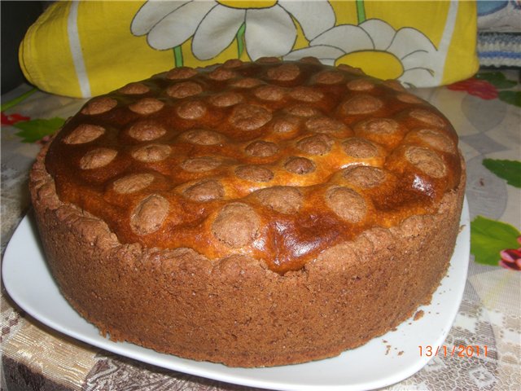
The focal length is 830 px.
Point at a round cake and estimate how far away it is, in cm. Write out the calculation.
Pixel: (251, 211)
Endpoints: (37, 221), (460, 198)
Size in pixels = sqrt((460 - 37)^2 + (221 - 198)^2) = 424 px
Actual size: about 24.5 cm
Distance = focal length * actual size / size in pixels = 830 * 24.5 / 424 = 48.0 cm
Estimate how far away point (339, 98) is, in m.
0.575
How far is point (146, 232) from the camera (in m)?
0.460
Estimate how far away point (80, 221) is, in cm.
47.4
